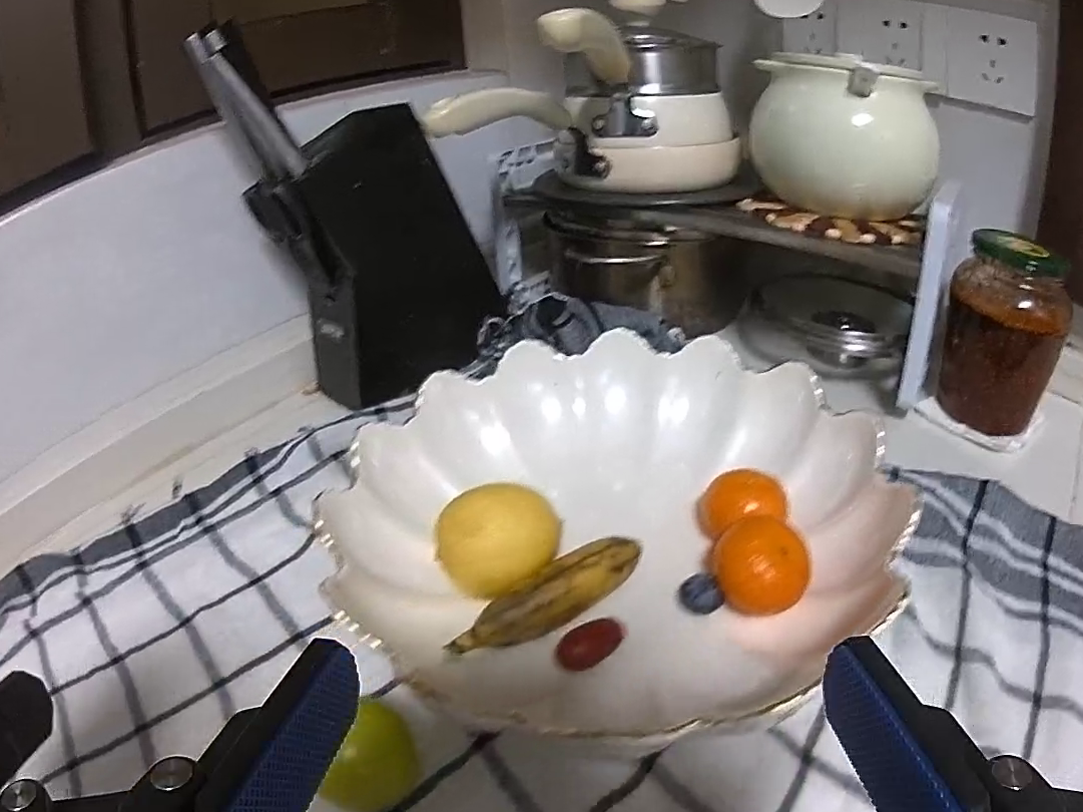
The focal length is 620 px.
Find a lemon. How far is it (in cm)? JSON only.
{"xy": [494, 531], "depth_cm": 28.0}
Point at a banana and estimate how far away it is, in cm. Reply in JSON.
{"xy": [583, 576], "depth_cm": 28.1}
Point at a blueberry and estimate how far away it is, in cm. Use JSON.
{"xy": [700, 594], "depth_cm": 28.7}
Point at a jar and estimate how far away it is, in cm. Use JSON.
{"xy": [1007, 328], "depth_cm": 35.5}
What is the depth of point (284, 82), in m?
0.444
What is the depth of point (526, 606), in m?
0.267
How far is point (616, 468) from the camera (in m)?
0.386
